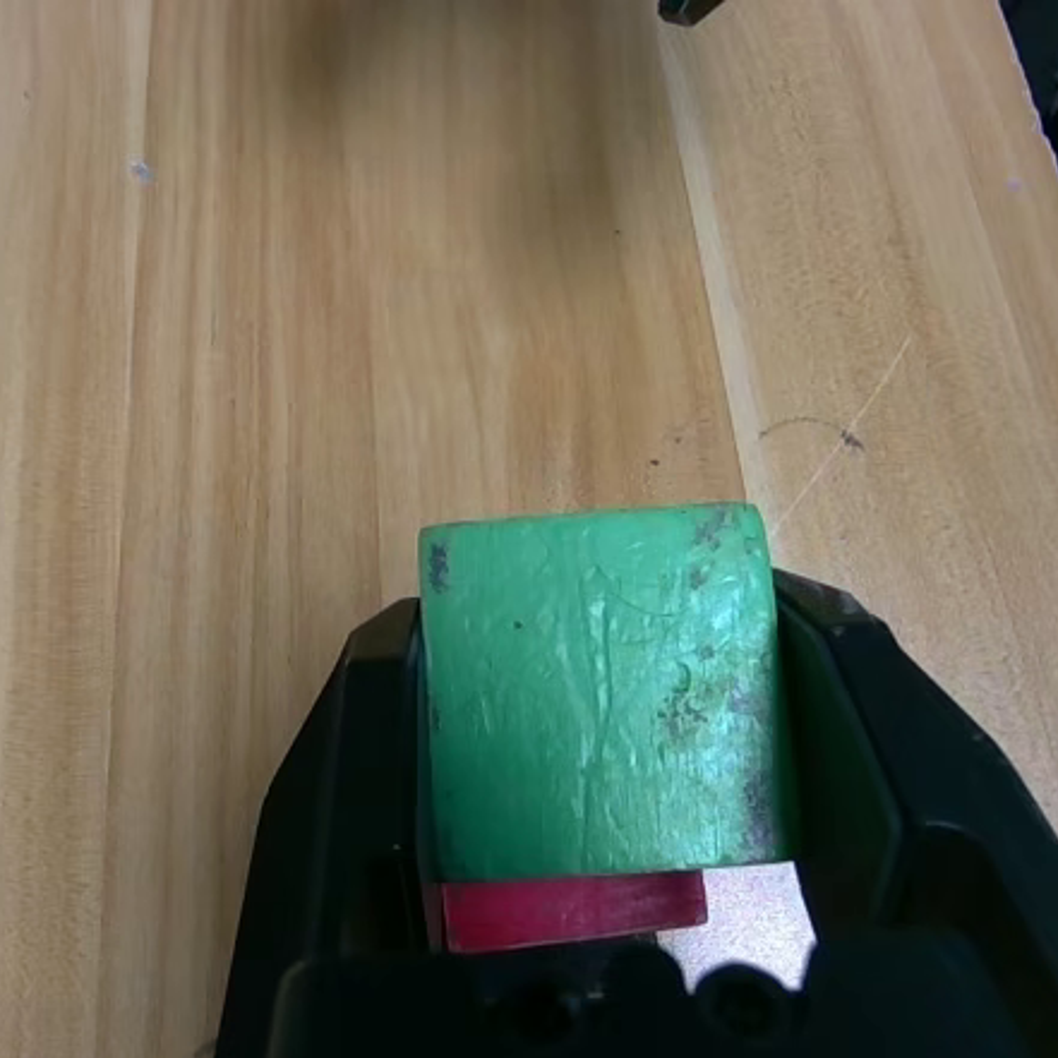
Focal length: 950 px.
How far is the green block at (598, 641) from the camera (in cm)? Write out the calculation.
Physical size: about 4.0 cm
Edge pixels: (589, 513), (616, 872)
Size in pixels = sqrt((616 - 589)^2 + (872 - 513)^2) = 360 px
Depth = focal length * physical size / size in pixels = 950 * 4.0 / 360 = 10.6 cm
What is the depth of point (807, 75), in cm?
24.3
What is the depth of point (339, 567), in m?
0.203
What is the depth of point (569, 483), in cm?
20.7
